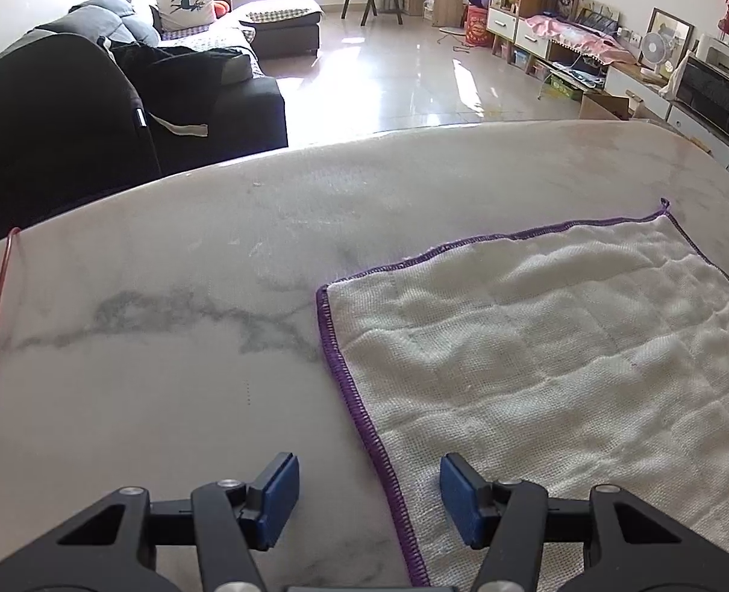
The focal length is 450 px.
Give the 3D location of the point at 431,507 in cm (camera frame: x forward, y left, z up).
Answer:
(15.5, -2.6, -8.0)

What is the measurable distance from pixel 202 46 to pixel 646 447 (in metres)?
2.418

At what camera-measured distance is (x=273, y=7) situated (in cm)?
262.1

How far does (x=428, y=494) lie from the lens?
159mm

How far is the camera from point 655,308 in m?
0.230

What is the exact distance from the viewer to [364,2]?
3805 mm

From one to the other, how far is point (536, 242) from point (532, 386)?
10.8 centimetres

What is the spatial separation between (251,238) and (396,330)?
0.358 ft

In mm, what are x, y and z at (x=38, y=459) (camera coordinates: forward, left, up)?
(160, 156, -71)

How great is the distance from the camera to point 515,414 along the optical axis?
0.183 m

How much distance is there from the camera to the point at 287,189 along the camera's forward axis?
297mm

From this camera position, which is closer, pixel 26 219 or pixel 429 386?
pixel 429 386

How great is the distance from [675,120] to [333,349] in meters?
2.301

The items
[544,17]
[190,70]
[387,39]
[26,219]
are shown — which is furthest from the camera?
[387,39]

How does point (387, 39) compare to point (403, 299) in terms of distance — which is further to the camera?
point (387, 39)

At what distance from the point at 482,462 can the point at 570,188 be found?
0.236 meters

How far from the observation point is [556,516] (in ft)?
0.277

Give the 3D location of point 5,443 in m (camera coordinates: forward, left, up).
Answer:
(0.163, 0.183, -0.067)

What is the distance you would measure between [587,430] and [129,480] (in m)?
0.202

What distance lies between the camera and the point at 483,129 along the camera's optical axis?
36.8cm

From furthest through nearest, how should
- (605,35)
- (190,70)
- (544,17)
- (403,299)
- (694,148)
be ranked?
(544,17) > (605,35) > (190,70) > (694,148) > (403,299)

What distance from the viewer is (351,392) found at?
0.612ft

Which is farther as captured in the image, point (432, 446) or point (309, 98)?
point (309, 98)
